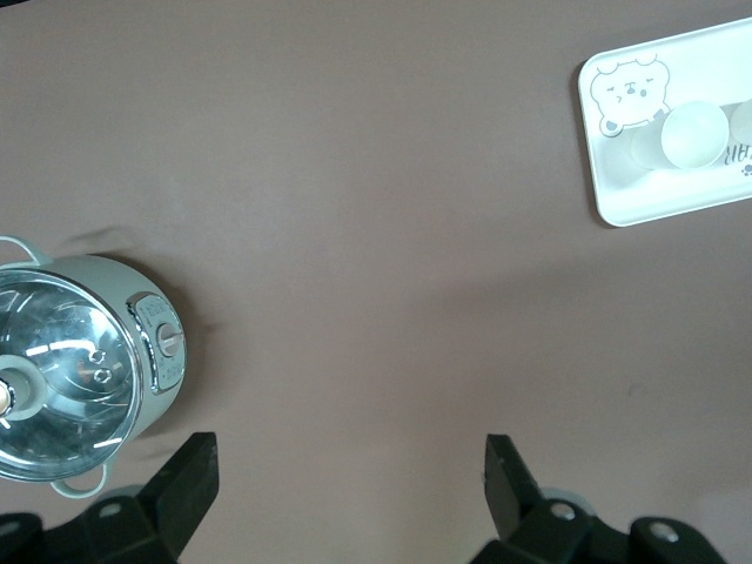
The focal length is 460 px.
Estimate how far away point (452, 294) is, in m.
0.619
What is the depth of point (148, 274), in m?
0.612
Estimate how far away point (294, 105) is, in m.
0.582
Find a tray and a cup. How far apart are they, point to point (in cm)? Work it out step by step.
Tray: pixel (632, 85), depth ≈ 58.0 cm
Cup: pixel (687, 138), depth ≈ 51.8 cm
Offset in the image plane ≈ 9.3 cm
Depth offset = 58.0 − 51.8 = 6.2 cm
Total distance = √(offset in the image plane² + depth offset²) = √(9.3² + 6.2²) = 11.2 cm
